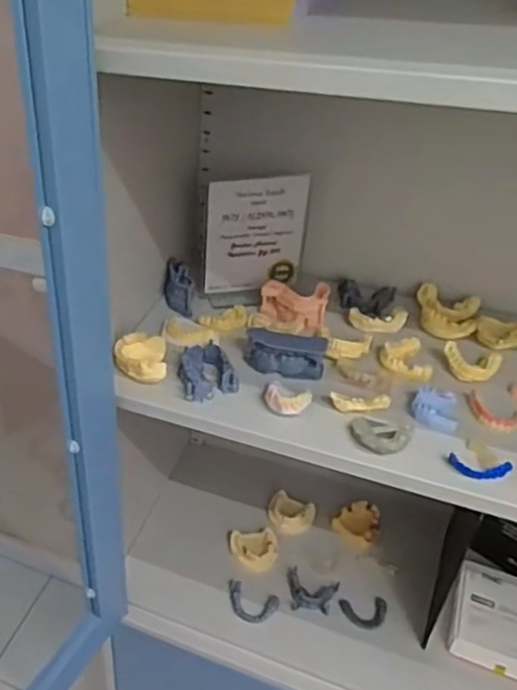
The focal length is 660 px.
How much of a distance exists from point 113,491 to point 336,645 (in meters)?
0.412

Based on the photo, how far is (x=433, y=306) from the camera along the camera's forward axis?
0.897m

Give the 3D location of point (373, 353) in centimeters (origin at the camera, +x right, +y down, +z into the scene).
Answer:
(12.6, 1.1, 82.2)

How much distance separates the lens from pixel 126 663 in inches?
51.45

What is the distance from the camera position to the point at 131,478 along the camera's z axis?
1141 mm

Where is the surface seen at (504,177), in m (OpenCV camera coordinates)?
(0.275, -0.194, 0.848)

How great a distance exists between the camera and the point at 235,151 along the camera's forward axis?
909mm

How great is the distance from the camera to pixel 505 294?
35.95 inches

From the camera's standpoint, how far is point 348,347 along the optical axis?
804 mm

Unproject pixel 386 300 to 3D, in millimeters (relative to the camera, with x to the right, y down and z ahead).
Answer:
(159, -58, 937)

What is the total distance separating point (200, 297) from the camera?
0.907m

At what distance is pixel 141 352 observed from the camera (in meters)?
0.767

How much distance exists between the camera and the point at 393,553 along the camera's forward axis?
106.5 cm
